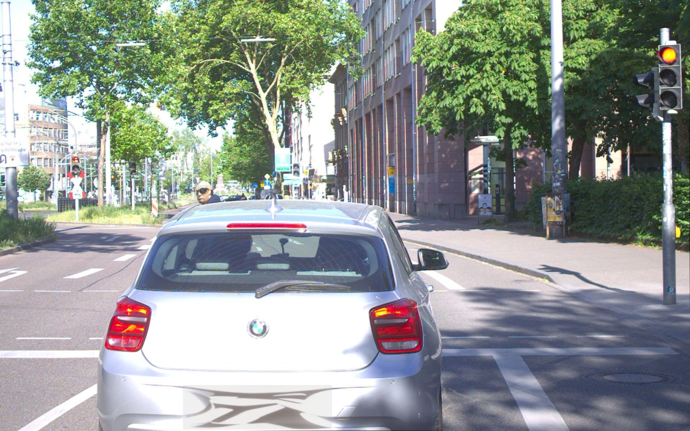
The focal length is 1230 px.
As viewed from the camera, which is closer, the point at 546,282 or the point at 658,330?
the point at 658,330

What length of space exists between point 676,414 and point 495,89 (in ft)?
94.9

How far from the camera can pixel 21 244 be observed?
3023cm

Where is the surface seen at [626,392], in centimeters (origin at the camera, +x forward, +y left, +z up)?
(915, -211, -134)

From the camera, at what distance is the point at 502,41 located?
36.1 m

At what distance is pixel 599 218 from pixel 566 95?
139 inches

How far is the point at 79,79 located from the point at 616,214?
114ft

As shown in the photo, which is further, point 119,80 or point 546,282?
point 119,80

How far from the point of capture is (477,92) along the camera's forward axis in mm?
36710

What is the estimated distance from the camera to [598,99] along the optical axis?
36415 millimetres

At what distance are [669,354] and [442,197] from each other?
168 feet

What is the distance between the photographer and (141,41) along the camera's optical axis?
192ft

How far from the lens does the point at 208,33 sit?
7929 centimetres

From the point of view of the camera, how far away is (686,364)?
10739mm

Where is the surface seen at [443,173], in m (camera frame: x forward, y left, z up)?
(62.56, -5.13, 1.92)

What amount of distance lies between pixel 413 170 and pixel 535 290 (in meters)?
57.1

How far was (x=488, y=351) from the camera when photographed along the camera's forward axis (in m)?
11.5

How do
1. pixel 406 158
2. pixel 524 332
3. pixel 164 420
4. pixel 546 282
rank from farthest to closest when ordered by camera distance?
pixel 406 158 > pixel 546 282 > pixel 524 332 > pixel 164 420

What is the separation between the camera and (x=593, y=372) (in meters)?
10.3

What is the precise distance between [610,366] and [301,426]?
5297 millimetres

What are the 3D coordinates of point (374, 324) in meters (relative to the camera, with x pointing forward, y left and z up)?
(5.83, -0.15, -0.53)

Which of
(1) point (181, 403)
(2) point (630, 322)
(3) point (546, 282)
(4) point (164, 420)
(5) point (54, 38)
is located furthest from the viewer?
(5) point (54, 38)
